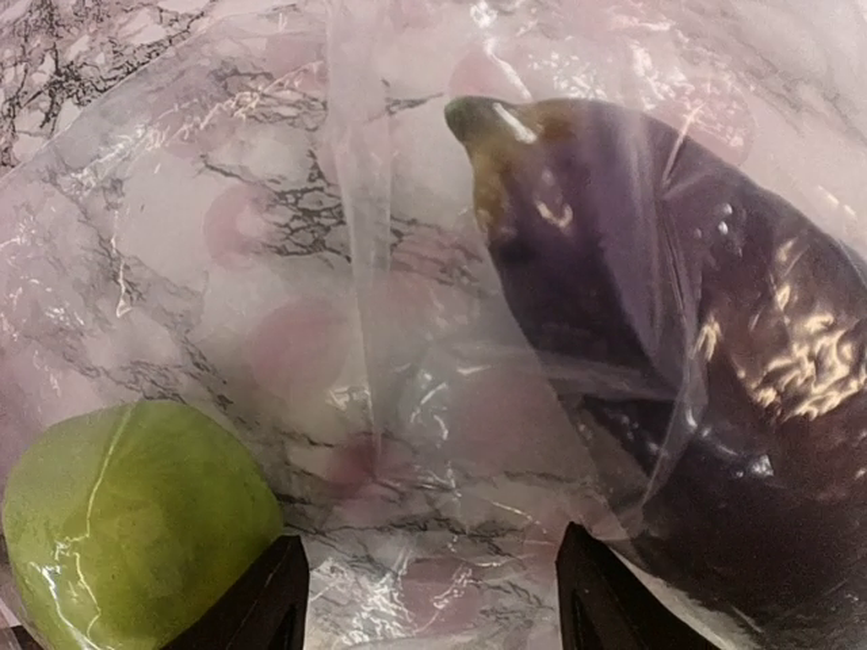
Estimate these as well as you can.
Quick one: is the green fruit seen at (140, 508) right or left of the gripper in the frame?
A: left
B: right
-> A
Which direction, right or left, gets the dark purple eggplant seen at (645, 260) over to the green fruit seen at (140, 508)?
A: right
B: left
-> B
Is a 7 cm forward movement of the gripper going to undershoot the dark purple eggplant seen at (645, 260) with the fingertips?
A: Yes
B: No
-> B
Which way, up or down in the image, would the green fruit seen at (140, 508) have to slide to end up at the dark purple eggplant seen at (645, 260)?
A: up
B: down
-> A
